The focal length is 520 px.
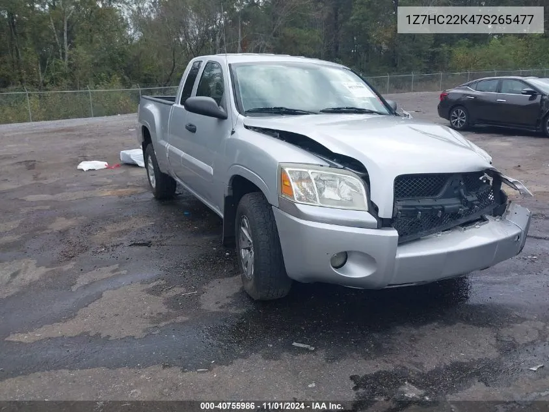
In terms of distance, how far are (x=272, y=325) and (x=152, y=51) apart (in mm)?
37712

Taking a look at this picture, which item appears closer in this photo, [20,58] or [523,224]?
[523,224]

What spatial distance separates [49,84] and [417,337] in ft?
125

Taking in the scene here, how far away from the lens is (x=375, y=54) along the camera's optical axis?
55.1 m

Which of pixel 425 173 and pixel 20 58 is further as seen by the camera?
pixel 20 58

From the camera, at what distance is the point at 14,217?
678cm

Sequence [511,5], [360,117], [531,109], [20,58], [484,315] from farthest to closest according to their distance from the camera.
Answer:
[511,5] → [20,58] → [531,109] → [360,117] → [484,315]

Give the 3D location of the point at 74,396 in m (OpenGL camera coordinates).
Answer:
(-1.15, -1.09, -2.95)

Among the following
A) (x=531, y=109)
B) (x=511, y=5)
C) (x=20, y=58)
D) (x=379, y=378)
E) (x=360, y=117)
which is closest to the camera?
(x=379, y=378)

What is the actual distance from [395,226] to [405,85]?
3477 centimetres

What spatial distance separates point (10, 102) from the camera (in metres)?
22.1

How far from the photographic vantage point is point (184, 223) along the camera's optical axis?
20.8 ft

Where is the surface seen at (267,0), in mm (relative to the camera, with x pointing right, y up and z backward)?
(-625, 17181, -43063)

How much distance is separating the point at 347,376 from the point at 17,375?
2031mm

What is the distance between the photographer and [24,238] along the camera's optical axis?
19.4ft

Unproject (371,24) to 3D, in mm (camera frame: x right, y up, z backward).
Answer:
(9738, 18295, -51932)

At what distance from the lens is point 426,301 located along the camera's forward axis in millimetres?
4070

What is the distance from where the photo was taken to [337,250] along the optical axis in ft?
10.6

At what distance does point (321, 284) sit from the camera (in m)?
4.43

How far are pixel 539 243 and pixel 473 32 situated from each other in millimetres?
52455

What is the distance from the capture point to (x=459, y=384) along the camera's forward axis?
2990mm

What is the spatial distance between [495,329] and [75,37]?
41235mm

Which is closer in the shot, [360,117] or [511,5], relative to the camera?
[360,117]
